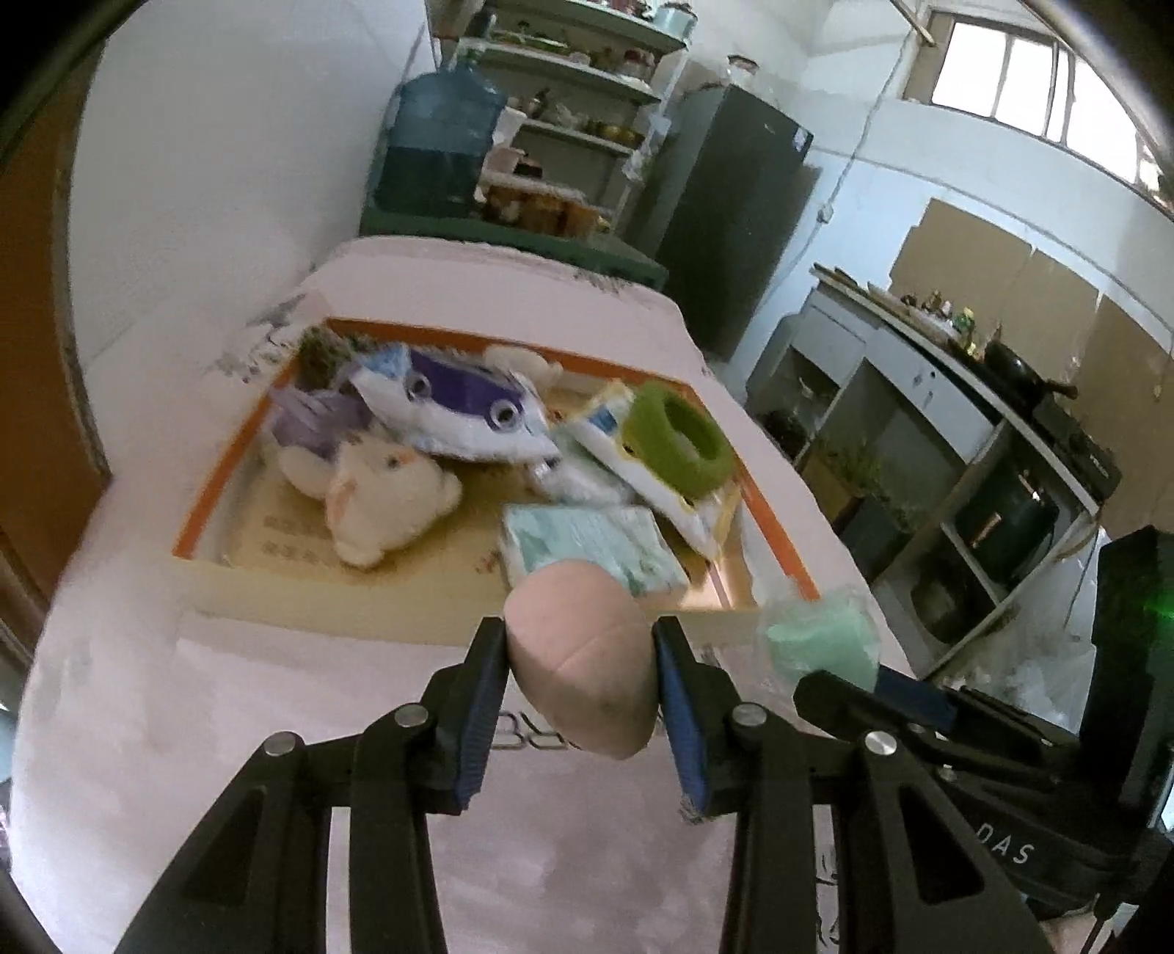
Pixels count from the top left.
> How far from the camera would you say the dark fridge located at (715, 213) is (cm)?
Somewhere near 178.0 centimeters.
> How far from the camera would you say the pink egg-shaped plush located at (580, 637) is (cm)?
Somewhere near 10.3 centimeters.
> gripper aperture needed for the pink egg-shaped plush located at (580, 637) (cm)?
I'd say 3.6 centimeters.
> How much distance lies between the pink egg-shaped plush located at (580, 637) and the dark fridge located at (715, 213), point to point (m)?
Just about 2.332 meters.
